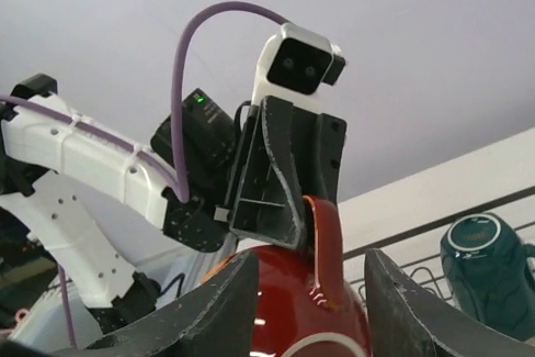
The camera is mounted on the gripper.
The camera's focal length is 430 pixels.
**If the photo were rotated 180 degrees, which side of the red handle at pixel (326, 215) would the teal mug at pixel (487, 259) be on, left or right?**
Left.

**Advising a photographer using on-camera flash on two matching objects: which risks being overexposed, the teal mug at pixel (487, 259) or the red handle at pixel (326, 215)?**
The red handle.

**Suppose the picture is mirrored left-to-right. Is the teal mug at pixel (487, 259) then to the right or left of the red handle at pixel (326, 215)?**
Left.

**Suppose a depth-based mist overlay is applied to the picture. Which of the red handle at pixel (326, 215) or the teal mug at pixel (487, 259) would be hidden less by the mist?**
The red handle.

